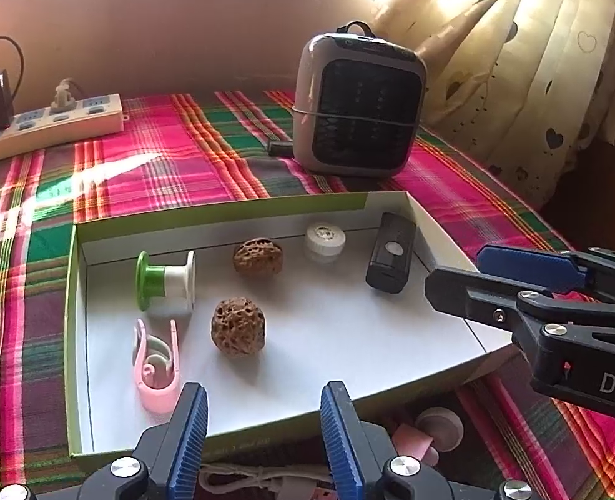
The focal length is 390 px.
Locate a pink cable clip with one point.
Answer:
(156, 364)

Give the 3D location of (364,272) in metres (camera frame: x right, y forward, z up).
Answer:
(0.039, 0.263, -0.015)

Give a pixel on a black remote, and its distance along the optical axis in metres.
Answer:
(393, 252), 0.252 metres

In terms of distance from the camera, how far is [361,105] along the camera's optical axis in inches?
12.50

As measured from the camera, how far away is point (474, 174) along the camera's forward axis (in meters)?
0.459

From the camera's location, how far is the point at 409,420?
185mm

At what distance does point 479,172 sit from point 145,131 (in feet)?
1.361

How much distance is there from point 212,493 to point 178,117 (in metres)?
0.412

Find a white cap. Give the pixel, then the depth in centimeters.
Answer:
[324, 240], 25.3 centimeters

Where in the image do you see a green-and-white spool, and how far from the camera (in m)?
(165, 279), 0.194 m

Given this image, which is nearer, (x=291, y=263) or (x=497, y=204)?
(x=291, y=263)

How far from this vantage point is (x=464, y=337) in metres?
0.236

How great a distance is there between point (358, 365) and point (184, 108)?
1.294 feet

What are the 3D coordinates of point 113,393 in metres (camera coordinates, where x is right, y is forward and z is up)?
(-0.094, 0.161, -0.069)

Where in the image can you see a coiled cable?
(263, 479)

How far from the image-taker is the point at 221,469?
0.455 ft

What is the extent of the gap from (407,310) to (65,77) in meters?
0.540

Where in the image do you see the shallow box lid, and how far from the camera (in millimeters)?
[79, 345], 162 millimeters

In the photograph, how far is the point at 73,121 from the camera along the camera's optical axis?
34.2cm

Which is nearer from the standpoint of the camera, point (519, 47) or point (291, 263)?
point (291, 263)

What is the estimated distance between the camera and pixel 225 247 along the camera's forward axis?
0.838 feet

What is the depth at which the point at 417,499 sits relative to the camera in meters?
0.063
